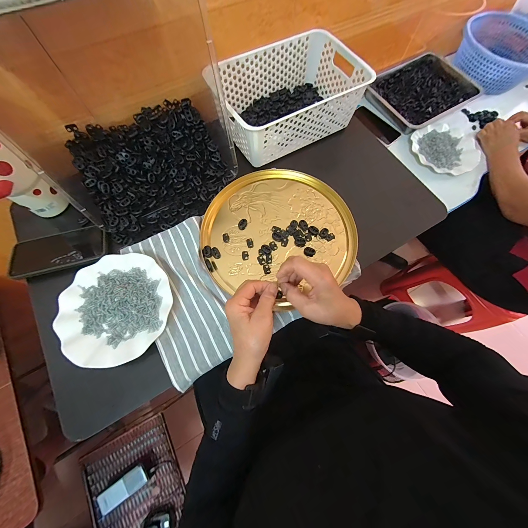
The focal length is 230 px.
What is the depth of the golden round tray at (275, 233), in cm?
44.5
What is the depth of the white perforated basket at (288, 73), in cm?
50.8
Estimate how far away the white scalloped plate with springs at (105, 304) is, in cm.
38.5
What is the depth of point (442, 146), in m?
0.64
